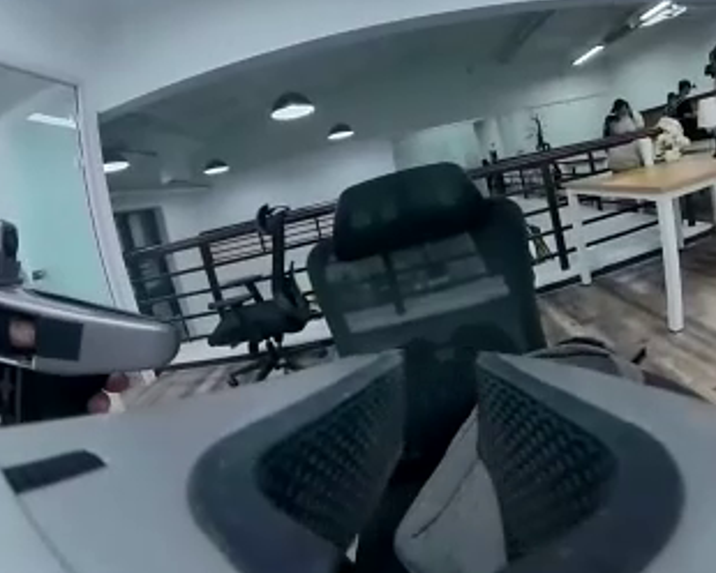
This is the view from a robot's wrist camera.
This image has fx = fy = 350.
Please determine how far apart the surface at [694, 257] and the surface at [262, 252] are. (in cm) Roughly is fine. Roughly 330 centimeters.
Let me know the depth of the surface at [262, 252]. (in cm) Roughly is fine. The camera is 278 centimeters from the surface at [262, 252].
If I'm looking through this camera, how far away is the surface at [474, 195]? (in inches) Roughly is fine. 28 inches, roughly.
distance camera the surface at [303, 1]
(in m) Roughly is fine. Around 1.92 meters.
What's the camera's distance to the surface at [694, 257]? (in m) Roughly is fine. 1.84 meters.
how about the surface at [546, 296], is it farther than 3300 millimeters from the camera No.
